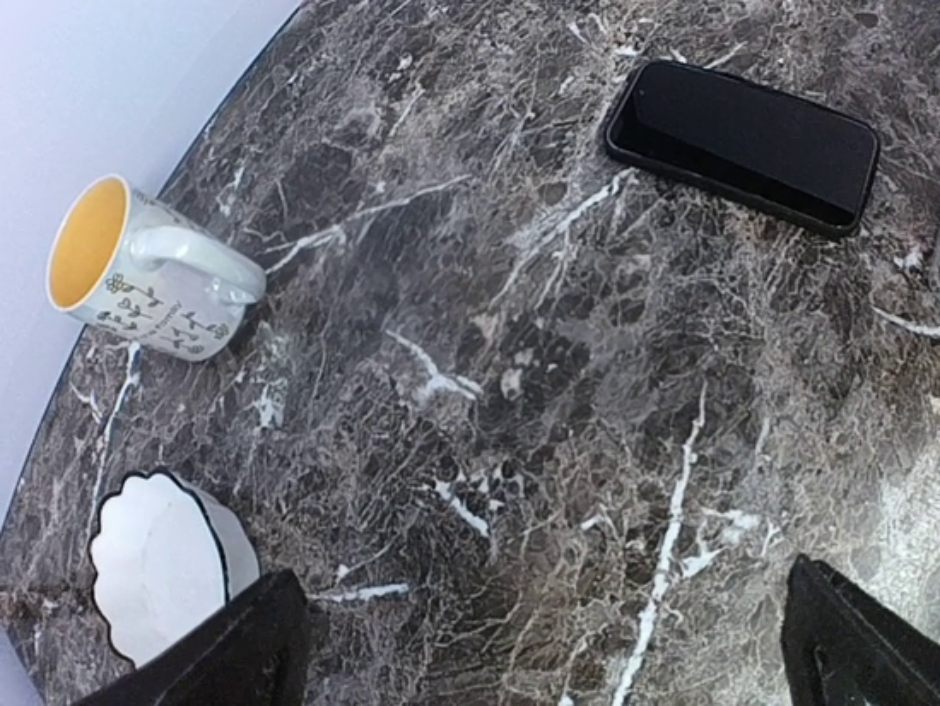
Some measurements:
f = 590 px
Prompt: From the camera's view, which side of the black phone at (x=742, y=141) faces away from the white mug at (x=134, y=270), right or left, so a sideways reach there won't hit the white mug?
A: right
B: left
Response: A

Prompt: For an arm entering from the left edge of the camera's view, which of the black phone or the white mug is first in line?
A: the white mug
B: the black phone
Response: A

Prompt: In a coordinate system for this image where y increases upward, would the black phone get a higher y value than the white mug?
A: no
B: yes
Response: B

